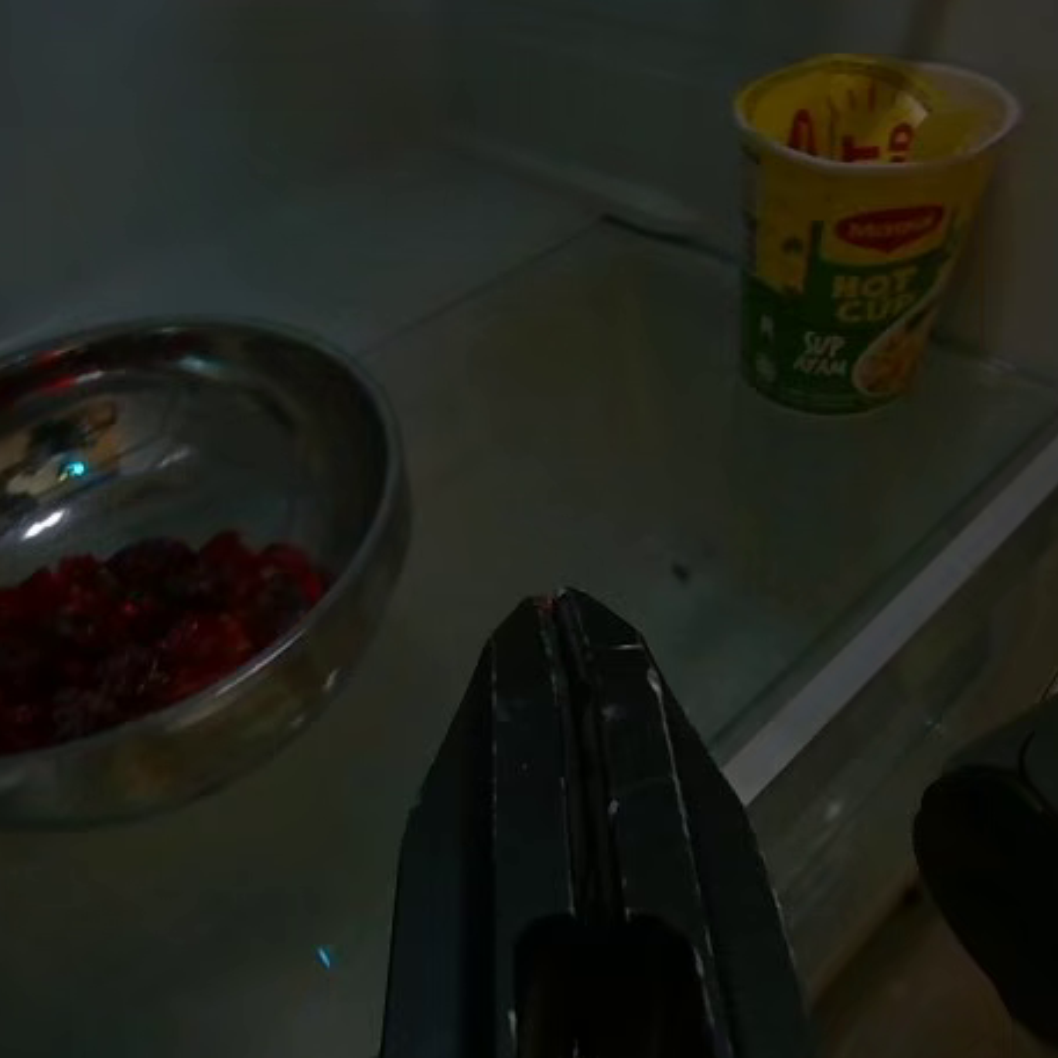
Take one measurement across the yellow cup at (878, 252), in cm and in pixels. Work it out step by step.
Actual span ≈ 12.3 cm
Endpoints: (878, 59), (878, 404)
Span in pixels = 404 − 59 = 345 px
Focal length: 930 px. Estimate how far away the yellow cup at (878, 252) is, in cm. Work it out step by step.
Depth = focal length × actual span / span in pixels = 930 × 12.3 / 345 = 33.2 cm
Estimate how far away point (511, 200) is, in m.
0.50
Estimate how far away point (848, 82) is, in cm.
33.1
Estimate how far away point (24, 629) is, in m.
0.28
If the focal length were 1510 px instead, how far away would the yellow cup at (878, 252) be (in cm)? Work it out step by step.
Depth = focal length × actual span / span in pixels = 1510 × 12.3 / 345 = 53.8 cm
